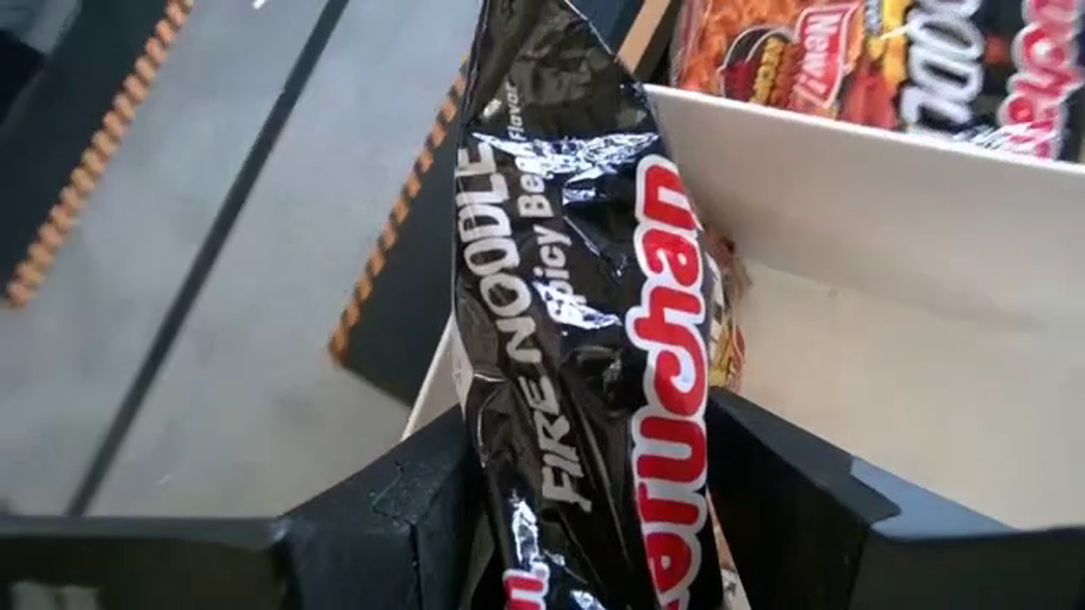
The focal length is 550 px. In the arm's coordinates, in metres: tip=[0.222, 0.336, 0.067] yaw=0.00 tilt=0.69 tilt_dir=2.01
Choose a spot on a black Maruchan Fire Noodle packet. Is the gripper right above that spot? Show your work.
Black Maruchan Fire Noodle packet: pixel (585, 322)
Where the gripper would land: (598, 406)
Offset right in the picture ≈ 0.008 m (measured in the arm's xy plane; from this camera angle, the point appears left of the landing spot)
Offset up in the picture ≈ 0.008 m
Picture right, in the arm's axes = (cos(yaw), sin(yaw)) = (cos(0.00), sin(0.00)) = (1.000, 0.000)
Picture up, in the arm's axes = (-sin(yaw), cos(yaw)) = (0.000, 1.000)
Move = offset right · picture right + offset up · picture up = 0.008 · (1.000, 0.000) + 0.008 · (0.000, 1.000) = (0.008, 0.008) m
New position = tip + move = (0.222, 0.336) + (0.008, 0.008) = (0.230, 0.344) m
Distance to move = √(0.008² + 0.008²) = 0.011 m
Lined up (within 0.02 m)? 0.011 < 0.02, so yes
